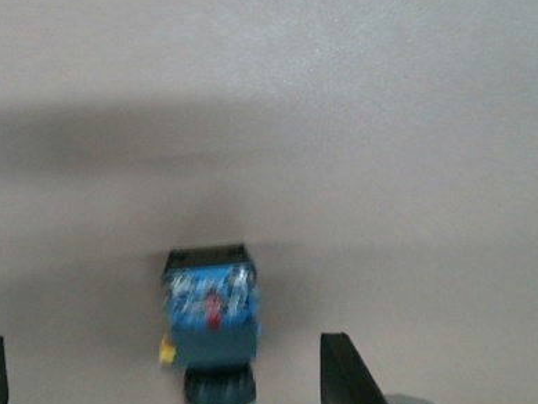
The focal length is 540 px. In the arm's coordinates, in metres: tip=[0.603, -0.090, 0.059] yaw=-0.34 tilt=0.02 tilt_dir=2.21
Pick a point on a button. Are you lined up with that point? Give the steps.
Button: pixel (213, 338)
Going straight down, the gripper lands at: (169, 302)
Gap right in the picture ≈ 0.016 m
Gap up in the picture ≈ -0.015 m
Picture right, in the arm's axes = (cos(yaw), sin(yaw)) = (cos(-0.34), sin(-0.34)) = (0.943, -0.333)
Picture up, in the arm's axes = (-sin(yaw), cos(yaw)) = (0.333, 0.943)
Move = gap right * picture right + gap up * picture up = 0.016 * (0.943, -0.333) + (-0.015) * (0.333, 0.943) = (0.010, -0.019) m
Target = tip + move = (0.603, -0.090) + (0.010, -0.019) = (0.613, -0.109) m
Distance to move = sqrt(0.010^2 + (-0.019)^2) = 0.021 m
Lined up (within 0.02 m)? 0.021 >= 0.02, so no
